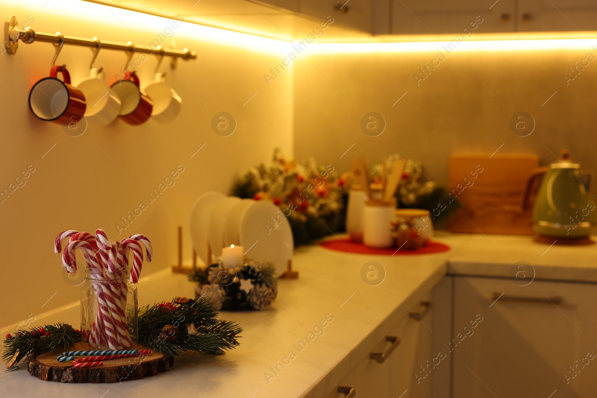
**Question:** Roughly how long would you say the candy cane at column 113, row 286 is? Report lengths in meters. Answer in JSON.
**Answer:** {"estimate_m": 0.18}

**Question:** i wonder if the pine needle sprig at column 181, row 318 is wider than 0.1 metres
Answer in JSON.
**Answer:** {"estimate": false}

**Question:** How long is the wooden log slice, as best you can tell? Report lengths in meters. Answer in JSON.
**Answer:** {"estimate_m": 0.21}

**Question:** I'd like the real length of the red and white candy cane at column 101, row 292, please. Report lengths in meters. Answer in JSON.
**Answer:** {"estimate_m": 0.17}

**Question:** how long is the thing, the red round placemat
Report lengths in meters. Answer in JSON.
**Answer:** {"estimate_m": 0.33}

